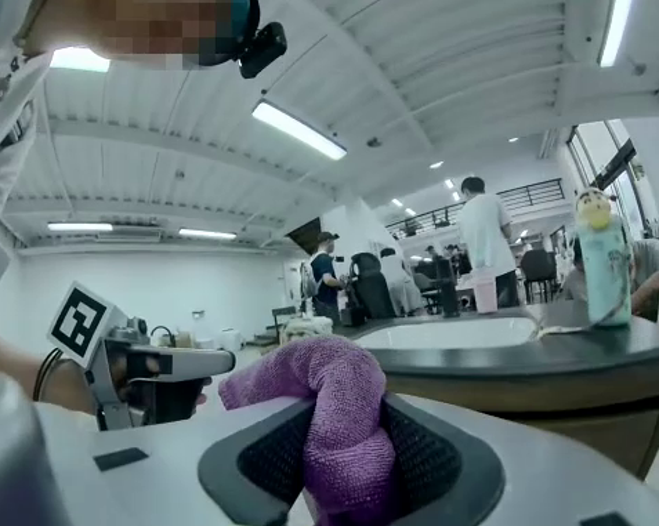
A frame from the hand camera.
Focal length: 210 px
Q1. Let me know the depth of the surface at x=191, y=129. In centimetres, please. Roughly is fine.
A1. 193

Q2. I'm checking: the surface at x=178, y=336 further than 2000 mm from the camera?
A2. yes

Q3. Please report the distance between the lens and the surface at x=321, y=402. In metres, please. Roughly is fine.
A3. 0.08

